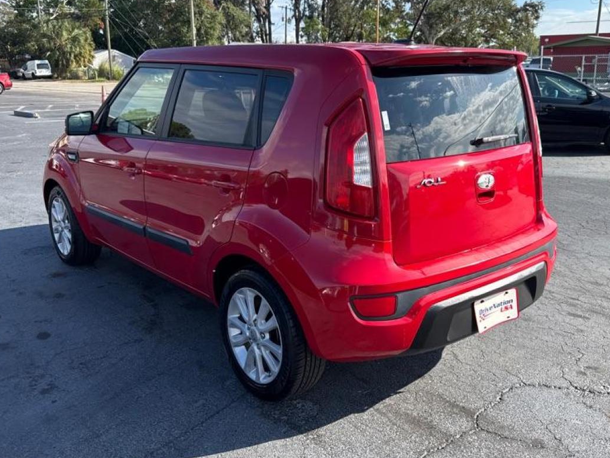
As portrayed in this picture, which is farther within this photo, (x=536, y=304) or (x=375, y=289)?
(x=536, y=304)

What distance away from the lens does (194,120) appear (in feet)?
11.8

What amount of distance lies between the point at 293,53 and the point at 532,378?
7.20ft

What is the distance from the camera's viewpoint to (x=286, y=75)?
3.02 metres

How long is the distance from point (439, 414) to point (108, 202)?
2.73 metres

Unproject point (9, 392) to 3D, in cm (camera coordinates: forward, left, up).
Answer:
(341, 158, -88)

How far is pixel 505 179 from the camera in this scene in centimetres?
315

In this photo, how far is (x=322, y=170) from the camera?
107 inches

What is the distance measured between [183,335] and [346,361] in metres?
1.53

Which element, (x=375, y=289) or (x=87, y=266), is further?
(x=87, y=266)

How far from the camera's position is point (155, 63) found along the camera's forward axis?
4084 mm

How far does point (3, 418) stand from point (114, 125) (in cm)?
210

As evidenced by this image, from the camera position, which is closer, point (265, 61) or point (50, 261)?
point (265, 61)

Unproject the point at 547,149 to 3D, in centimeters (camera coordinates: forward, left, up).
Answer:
(1164, -476, 155)

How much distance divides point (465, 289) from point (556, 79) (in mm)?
9713

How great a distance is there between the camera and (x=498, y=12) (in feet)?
167

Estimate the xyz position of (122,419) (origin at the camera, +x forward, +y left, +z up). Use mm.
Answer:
(3138, 904, -946)

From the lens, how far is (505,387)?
3.30m

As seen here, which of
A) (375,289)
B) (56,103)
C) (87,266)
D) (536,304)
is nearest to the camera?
(375,289)

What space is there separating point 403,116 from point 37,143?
40.2ft

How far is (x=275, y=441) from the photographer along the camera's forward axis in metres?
2.94

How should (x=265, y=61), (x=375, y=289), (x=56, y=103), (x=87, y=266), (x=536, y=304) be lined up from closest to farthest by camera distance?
(x=375, y=289), (x=265, y=61), (x=536, y=304), (x=87, y=266), (x=56, y=103)

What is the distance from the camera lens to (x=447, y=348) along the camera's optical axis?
378 centimetres
